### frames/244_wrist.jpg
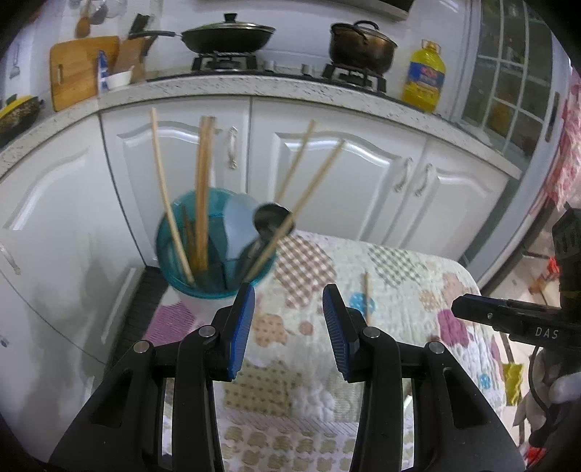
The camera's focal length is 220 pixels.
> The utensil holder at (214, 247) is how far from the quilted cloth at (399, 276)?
Approximately 12.3 inches
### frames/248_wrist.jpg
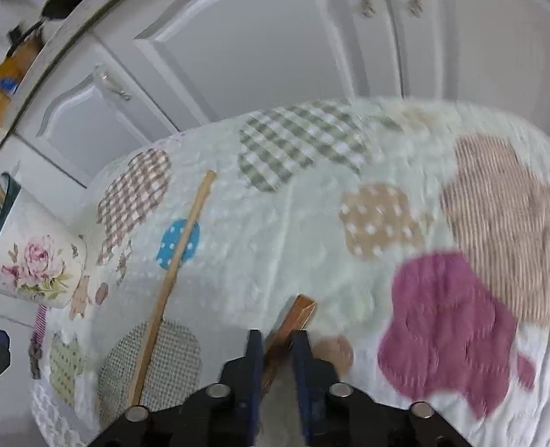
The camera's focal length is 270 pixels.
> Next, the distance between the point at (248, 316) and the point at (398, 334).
Approximately 3.1 inches
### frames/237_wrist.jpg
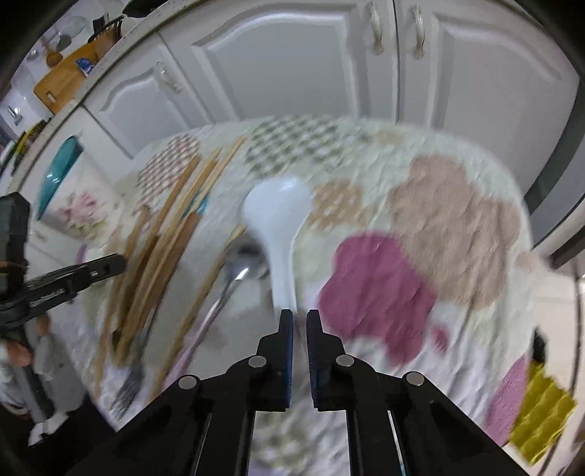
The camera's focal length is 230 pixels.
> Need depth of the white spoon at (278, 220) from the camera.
Approximately 6.5 inches
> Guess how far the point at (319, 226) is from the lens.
Approximately 6.2 inches
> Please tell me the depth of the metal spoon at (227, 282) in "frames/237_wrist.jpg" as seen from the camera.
Approximately 6.2 inches
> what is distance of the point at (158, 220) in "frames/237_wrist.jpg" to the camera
Approximately 8.2 inches
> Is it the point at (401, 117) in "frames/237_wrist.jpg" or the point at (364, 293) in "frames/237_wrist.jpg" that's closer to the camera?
The point at (364, 293) in "frames/237_wrist.jpg"
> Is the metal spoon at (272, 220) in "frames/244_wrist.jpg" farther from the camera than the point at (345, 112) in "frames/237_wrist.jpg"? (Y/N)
N
